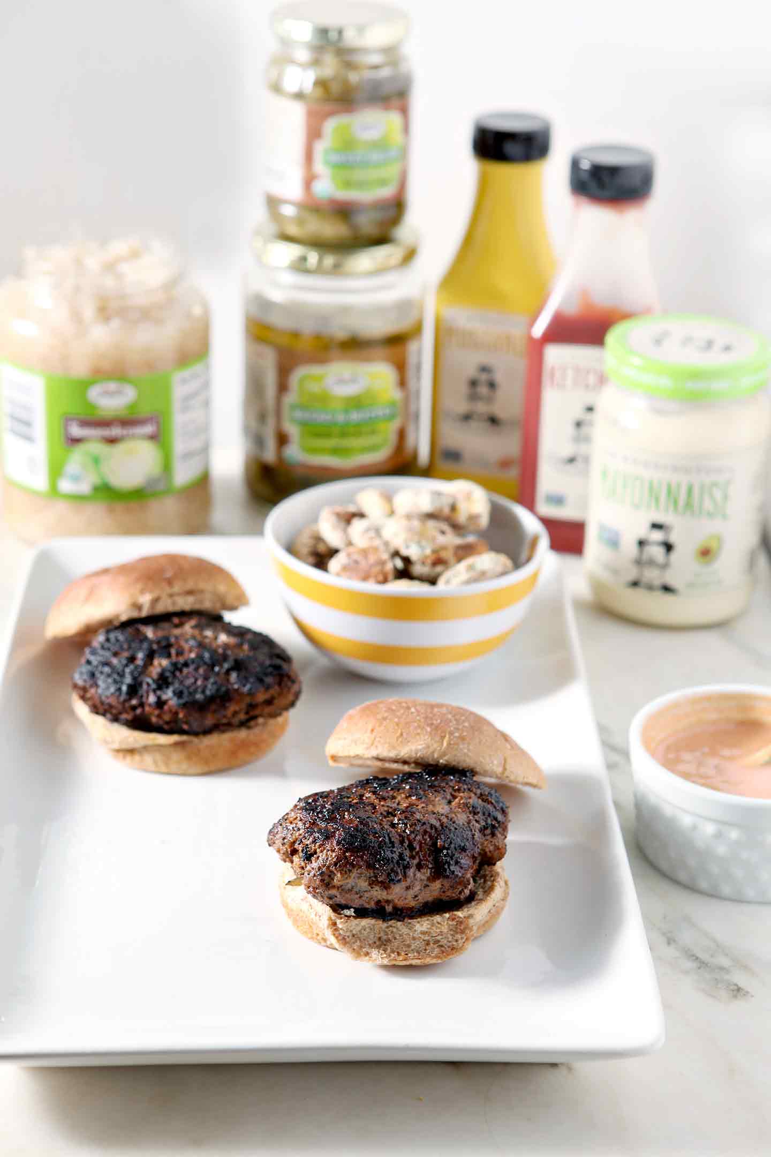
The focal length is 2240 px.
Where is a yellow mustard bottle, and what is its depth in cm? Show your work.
Position in the image: (491, 307)
Edge pixels: (470, 477), (515, 112)
Span in the image = √((515 − 470)² + (477 − 112)²) = 368 px
Actual span ≈ 18.2 cm
Distance from the camera = focal length × actual span ÷ span in the image = 2240 × 18.2 ÷ 368 = 110.8 cm
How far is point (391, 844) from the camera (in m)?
0.798
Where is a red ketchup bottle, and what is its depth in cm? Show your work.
Position in the image: (582, 332)
Edge pixels: (554, 547), (620, 145)
Span in the image = √((620 − 554)² + (547 − 145)²) = 407 px
Actual span ≈ 19.5 cm
Distance from the camera = focal length × actual span ÷ span in the image = 2240 × 19.5 ÷ 407 = 107.3 cm
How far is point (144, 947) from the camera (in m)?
0.815
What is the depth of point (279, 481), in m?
1.137
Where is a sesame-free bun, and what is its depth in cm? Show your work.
Position in the image: (399, 933)
Edge pixels: (295, 926), (496, 919)
Span in the image = √((496 − 295)² + (926 − 919)²) = 201 px
Actual span ≈ 7.2 cm
Distance from the camera = focal length × actual span ÷ span in the image = 2240 × 7.2 ÷ 201 = 80.2 cm
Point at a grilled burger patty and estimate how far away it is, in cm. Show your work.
Position in the image: (393, 841)
Edge pixels: (280, 855), (506, 827)
Span in the image = √((506 − 280)² + (855 − 827)²) = 228 px
Actual span ≈ 8.2 cm
Distance from the camera = focal length × actual span ÷ span in the image = 2240 × 8.2 ÷ 228 = 80.6 cm
